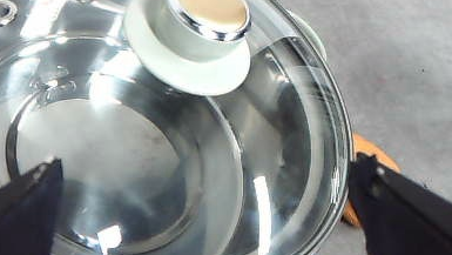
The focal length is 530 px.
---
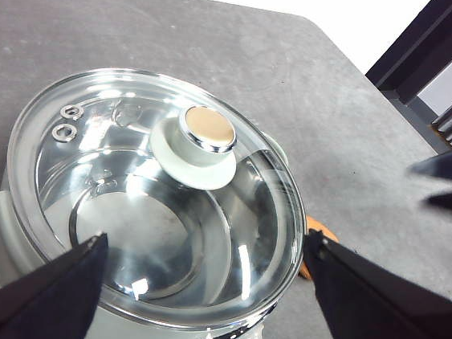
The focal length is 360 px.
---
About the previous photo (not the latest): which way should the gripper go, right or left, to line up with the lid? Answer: left
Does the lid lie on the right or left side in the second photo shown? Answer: left
